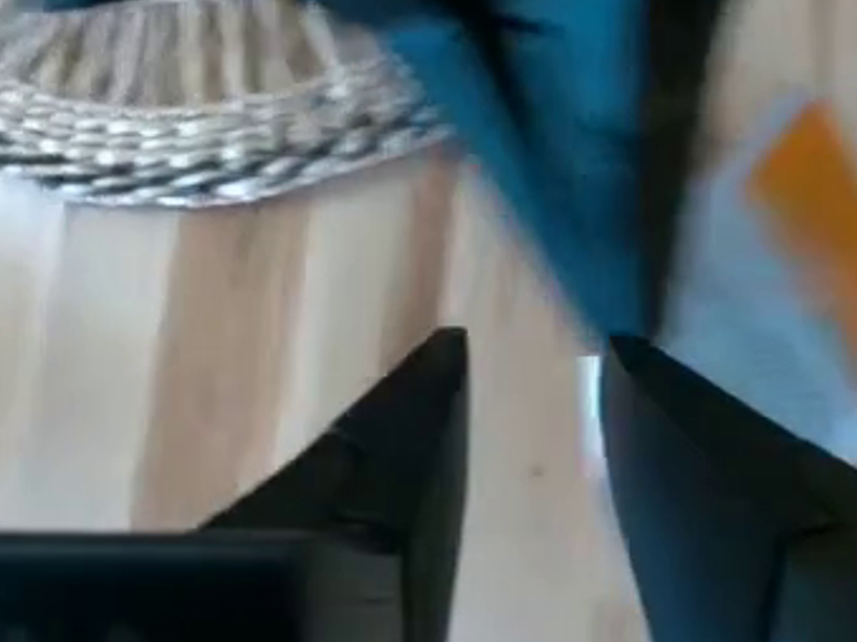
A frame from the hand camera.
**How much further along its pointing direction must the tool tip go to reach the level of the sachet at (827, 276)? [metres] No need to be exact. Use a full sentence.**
The sachet at (827, 276) lies ahead of the gripper tips, along the gripper axis, by 0.08 m.

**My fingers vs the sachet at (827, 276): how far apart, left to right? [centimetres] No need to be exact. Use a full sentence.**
The left/right displacement of the sachet at (827, 276) relative to the tool tip is 7 cm to the right.

